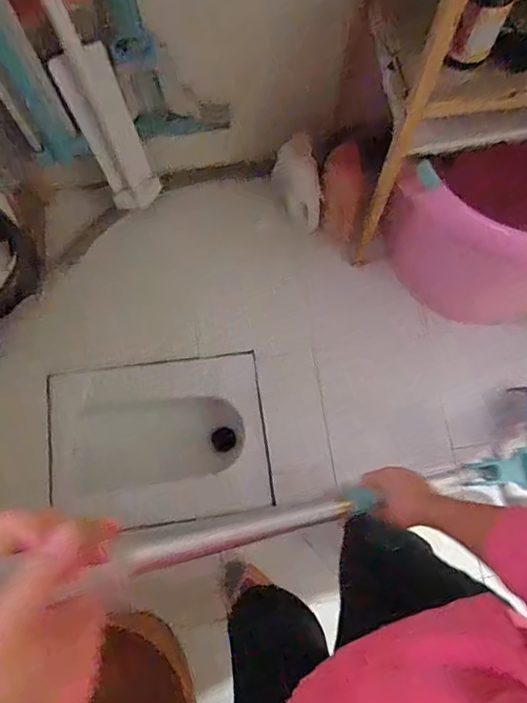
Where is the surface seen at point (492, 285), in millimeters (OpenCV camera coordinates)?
(603, -174, 1298)

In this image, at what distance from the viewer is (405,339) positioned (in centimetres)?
140.0

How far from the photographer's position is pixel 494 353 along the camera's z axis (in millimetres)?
1357

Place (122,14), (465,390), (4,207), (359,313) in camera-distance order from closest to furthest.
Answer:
(122,14) → (4,207) → (465,390) → (359,313)

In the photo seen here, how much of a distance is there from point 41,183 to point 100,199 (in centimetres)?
13.8

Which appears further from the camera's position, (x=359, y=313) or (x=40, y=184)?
(x=359, y=313)

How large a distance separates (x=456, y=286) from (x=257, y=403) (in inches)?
25.12

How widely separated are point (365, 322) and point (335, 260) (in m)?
0.210

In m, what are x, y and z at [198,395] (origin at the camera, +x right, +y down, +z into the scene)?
(-0.184, 0.127, 1.406)

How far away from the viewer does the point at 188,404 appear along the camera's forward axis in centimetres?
141.8

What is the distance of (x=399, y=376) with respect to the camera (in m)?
1.434

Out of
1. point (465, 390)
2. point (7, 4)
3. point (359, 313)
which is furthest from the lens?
point (359, 313)

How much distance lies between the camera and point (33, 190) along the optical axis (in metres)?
1.180

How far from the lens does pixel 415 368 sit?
139.6cm

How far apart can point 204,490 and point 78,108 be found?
2.923ft

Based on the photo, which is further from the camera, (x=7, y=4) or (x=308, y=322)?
(x=308, y=322)

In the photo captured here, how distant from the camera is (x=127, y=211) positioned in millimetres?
1271

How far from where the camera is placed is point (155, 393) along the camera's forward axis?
1.388 metres

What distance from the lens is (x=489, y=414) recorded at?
1242 mm

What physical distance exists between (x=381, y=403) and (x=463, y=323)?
1.079ft

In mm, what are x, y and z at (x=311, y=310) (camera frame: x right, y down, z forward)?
(148, -127, 1512)

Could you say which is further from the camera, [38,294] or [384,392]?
[384,392]

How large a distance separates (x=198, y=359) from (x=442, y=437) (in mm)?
707
